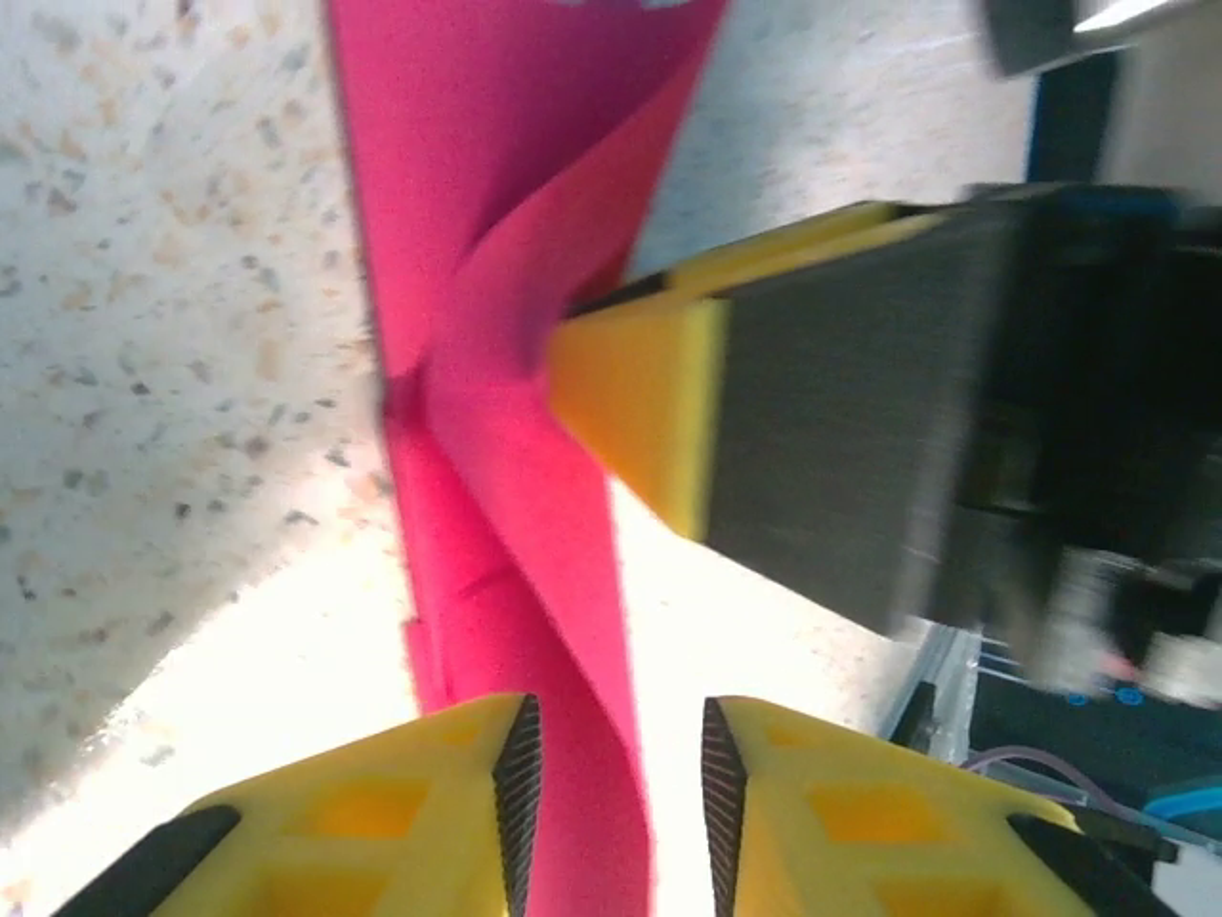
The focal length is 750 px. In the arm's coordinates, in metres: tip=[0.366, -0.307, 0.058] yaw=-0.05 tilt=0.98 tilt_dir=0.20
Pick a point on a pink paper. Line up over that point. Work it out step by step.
Pink paper: at (510, 123)
Going straight down, the gripper lands at: (381, 627)
Gap right in the picture ≈ 0.030 m
Gap up in the picture ≈ 0.079 m
Picture right, in the arm's axes = (cos(yaw), sin(yaw)) = (cos(-0.05), sin(-0.05)) = (0.999, -0.050)
Picture up, in the arm's axes = (-sin(yaw), cos(yaw)) = (0.050, 0.999)
Move = gap right × picture right + gap up × picture up = 0.030 × (0.999, -0.050) + 0.079 × (0.050, 0.999) = (0.034, 0.077) m
New position = tip + move = (0.366, -0.307) + (0.034, 0.077) = (0.400, -0.230) m
Length of the move = √(0.034² + 0.077²) = 0.084 m
Lined up to begin with (within 0.02 m)? 0.084 ≥ 0.02, so no
